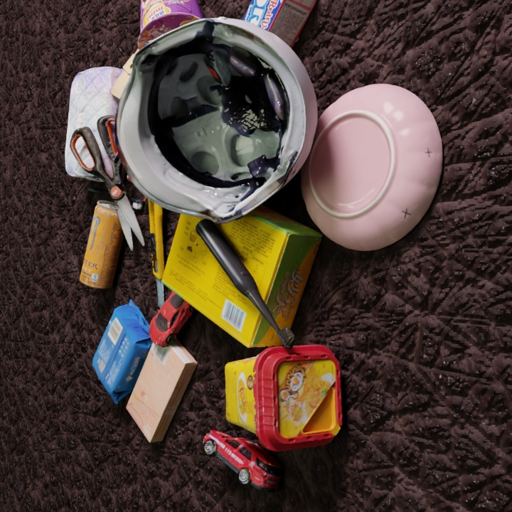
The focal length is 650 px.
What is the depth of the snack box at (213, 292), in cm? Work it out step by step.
Opposite edges: (169, 249), (302, 294)
Real span parallel to the image plane ~ 18.8 cm
Span in the image = sqrt((302 - 169)**2 + (294 - 249)**2) = 140 px
Depth = focal length * real span / span in the image = 650 * 18.8 / 140 = 87.3 cm
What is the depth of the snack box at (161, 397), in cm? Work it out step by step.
Opposite edges: (181, 345), (141, 432)
Real span parallel to the image plane ~ 14.9 cm
Span in the image = sqrt((181 - 141)**2 + (432 - 345)**2) = 96 px
Depth = focal length * real span / span in the image = 650 * 14.9 / 96 = 100.9 cm
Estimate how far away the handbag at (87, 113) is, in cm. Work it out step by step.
Opposite edges: (97, 67), (87, 179)
Real span parallel to the image plane ~ 19.8 cm
Span in the image = sqrt((97 - 87)**2 + (179 - 67)**2) = 112 px
Depth = focal length * real span / span in the image = 650 * 19.8 / 112 = 114.9 cm
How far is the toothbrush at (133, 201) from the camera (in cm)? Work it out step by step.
Opposite edges: (88, 191), (144, 204)
Real span parallel to the image plane ~ 10.2 cm
Span in the image = sqrt((144 - 88)**2 + (204 - 191)**2) = 57 px
Depth = focal length * real span / span in the image = 650 * 10.2 / 57 = 116.3 cm
